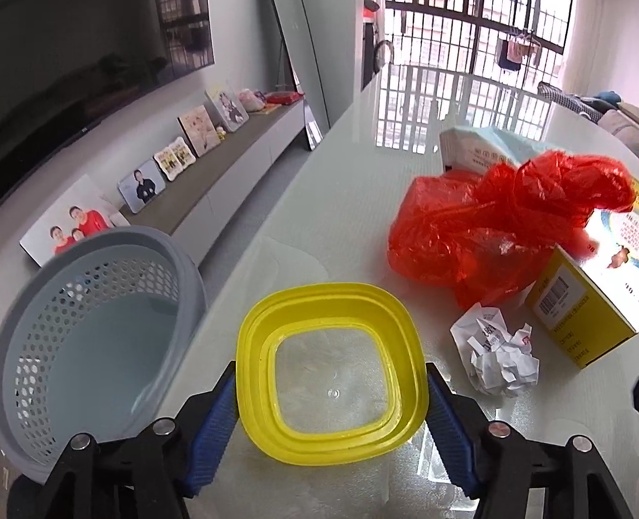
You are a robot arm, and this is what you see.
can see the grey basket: yes
